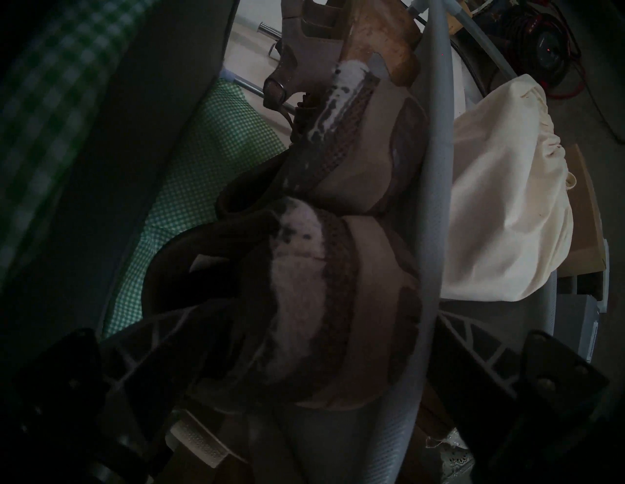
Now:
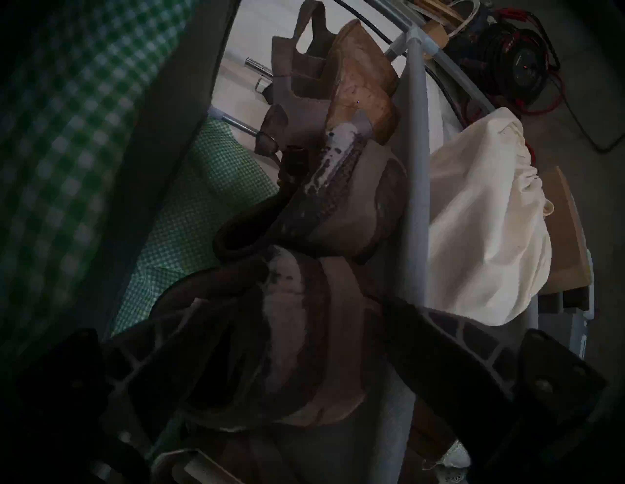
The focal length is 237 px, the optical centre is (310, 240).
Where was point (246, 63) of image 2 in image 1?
[260, 28]
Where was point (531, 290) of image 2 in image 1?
[551, 264]
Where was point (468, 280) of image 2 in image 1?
[485, 248]
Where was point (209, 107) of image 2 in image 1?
[221, 70]
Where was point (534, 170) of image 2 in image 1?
[557, 139]
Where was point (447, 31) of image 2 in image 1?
[470, 8]
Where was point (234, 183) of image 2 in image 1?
[244, 146]
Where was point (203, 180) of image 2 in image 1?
[212, 142]
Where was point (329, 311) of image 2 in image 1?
moved
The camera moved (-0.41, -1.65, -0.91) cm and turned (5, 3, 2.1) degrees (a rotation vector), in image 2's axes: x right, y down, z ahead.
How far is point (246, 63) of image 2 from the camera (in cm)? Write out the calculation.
Same point in image 1: (260, 28)
Lens distortion: too large to triangulate
Estimated depth ≈ 40.9 cm
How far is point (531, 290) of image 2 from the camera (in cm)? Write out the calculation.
Same point in image 1: (551, 264)
Lens distortion: too large to triangulate
Estimated depth ≈ 17.6 cm
